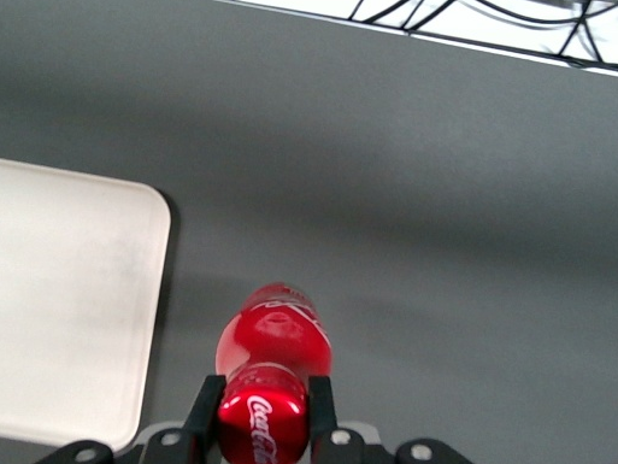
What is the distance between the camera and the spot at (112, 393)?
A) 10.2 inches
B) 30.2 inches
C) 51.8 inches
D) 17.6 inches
D
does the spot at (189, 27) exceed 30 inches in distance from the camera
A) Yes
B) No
B
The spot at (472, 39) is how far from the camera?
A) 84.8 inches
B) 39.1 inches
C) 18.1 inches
C
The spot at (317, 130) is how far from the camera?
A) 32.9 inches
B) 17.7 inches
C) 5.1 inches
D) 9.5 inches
B
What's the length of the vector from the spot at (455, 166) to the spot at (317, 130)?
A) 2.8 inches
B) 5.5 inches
B
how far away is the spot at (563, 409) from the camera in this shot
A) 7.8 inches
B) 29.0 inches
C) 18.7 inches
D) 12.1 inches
C
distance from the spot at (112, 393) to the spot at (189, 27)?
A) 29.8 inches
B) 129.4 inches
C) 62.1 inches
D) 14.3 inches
D
